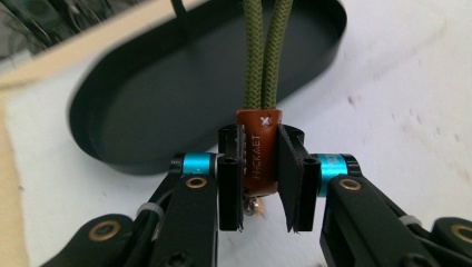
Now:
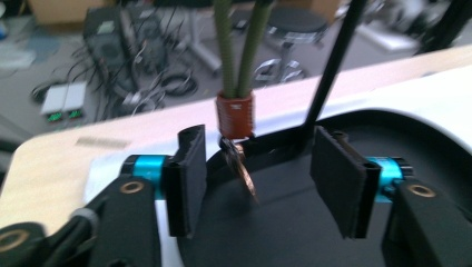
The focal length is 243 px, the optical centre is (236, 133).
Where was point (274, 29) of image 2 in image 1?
out of view
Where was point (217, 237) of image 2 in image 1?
[119, 124]
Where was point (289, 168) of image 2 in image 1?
[180, 57]
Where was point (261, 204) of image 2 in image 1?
[154, 91]
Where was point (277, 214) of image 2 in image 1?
[168, 95]
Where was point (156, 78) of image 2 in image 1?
hidden
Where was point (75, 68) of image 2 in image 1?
[14, 39]
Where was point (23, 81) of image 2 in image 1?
out of view
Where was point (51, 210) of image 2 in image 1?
out of view
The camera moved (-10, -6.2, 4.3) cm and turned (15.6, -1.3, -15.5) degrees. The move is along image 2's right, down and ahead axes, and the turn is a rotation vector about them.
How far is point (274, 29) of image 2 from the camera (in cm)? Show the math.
Same point in image 1: out of view, so can't triangulate
Depth ≈ 105.7 cm
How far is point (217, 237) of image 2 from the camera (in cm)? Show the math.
Same point in image 1: (119, 124)
Lens distortion: small
Corrected for the turn = (119, 124) rotated by (-15.6, 1.3, 15.5) degrees = (122, 159)
Parallax in x = 122 - 217 = -95 px
Pixels from centre = 122 - 236 = -114 px
Depth = (focal length × move right - pixels from centre × move ahead) / parallax = (243 × (-10) - (-114) × 4.3) / (-95) = (-2430 - (-490.2)) / (-95) = -1939.8 / (-95) = 20.4 cm
